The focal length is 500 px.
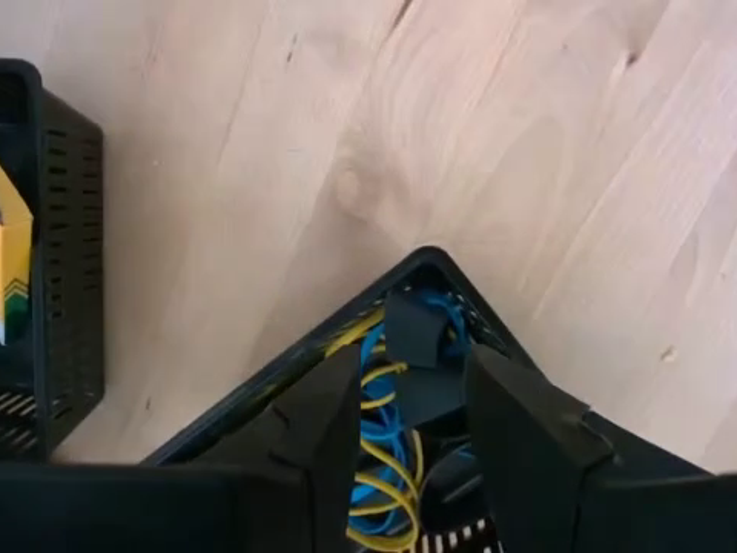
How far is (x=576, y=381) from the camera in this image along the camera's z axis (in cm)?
20.6

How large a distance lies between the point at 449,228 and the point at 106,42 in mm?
172

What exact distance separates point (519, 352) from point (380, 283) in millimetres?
48

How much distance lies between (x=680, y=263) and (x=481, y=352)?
5.41 inches

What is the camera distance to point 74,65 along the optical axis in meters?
0.222

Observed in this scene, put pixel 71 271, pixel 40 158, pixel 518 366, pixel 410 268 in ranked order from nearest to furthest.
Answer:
pixel 518 366
pixel 410 268
pixel 40 158
pixel 71 271

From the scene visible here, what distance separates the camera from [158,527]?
0.036 meters

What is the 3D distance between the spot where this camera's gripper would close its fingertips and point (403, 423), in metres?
0.097

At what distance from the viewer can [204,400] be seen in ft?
0.765

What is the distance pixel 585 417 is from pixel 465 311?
9.1cm

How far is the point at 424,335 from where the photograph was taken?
166mm

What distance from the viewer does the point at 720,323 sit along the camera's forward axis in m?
0.195

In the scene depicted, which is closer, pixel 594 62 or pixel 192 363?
pixel 594 62

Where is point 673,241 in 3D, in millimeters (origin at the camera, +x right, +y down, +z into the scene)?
(119, -13, 194)

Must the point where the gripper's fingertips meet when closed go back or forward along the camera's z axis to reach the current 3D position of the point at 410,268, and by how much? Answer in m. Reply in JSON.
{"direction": "forward", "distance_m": 0.044}

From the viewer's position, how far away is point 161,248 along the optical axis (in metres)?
0.227

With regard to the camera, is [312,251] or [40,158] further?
[312,251]

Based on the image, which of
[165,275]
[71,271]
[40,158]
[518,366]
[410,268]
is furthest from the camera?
[165,275]

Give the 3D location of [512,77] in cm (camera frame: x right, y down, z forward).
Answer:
(5.6, -7.8, 19.6)

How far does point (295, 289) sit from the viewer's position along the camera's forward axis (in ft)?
0.721

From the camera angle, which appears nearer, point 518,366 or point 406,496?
point 518,366

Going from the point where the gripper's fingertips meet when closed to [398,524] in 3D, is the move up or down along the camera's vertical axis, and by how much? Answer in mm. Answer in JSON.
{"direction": "down", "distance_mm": 85}

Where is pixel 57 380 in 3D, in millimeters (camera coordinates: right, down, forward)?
(-122, 41, 193)

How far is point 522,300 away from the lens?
0.674ft

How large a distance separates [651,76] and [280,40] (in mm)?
147

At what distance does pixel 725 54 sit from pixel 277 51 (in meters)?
0.172

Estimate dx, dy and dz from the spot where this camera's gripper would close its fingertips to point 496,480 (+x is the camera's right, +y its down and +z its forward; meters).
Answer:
(0.013, 0.015, -0.024)
